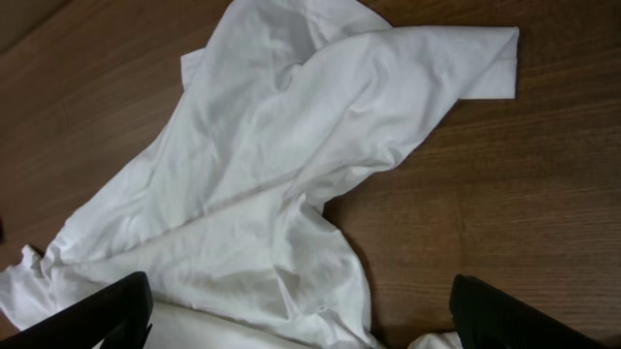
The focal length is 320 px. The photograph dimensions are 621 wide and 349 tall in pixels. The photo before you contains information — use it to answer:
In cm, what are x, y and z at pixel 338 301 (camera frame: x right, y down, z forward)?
(2.6, 10.8, 26.7)

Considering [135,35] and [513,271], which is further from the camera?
[135,35]

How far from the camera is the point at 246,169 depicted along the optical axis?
28.9cm

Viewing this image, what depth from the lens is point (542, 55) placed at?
0.630ft

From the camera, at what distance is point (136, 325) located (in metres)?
0.086

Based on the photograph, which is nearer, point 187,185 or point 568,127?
point 568,127

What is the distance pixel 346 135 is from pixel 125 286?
0.633ft

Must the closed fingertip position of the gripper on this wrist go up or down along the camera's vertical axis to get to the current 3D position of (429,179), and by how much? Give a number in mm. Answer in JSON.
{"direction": "up", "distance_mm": 30}

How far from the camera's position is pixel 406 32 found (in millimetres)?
221

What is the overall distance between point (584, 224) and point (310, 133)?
193mm

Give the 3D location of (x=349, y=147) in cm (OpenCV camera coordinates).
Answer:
(3.3, -2.0, 24.8)

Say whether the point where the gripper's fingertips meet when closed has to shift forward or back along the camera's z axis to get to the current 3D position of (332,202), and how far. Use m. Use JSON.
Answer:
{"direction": "forward", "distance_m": 0.165}

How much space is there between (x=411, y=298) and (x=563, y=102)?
0.549ft

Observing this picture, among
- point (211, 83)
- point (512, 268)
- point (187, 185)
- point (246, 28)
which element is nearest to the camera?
point (512, 268)

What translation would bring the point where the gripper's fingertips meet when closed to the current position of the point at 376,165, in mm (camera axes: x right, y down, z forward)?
(53, -41, 146)

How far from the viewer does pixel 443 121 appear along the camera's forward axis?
21.9cm

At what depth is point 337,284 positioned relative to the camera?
0.265 metres

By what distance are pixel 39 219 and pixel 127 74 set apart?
27.3 centimetres

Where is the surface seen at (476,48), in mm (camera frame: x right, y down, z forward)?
(110, -81, 204)

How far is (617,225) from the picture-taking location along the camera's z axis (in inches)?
7.36

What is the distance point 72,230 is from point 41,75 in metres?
0.203

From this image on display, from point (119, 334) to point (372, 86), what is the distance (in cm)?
21.1

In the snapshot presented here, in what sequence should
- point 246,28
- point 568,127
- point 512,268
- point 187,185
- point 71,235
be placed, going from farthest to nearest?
point 71,235 → point 187,185 → point 246,28 → point 512,268 → point 568,127

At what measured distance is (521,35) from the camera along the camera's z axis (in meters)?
0.195

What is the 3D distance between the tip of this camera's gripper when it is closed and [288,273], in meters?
0.198

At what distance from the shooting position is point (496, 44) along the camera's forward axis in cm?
19.9

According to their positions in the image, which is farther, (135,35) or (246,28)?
(135,35)
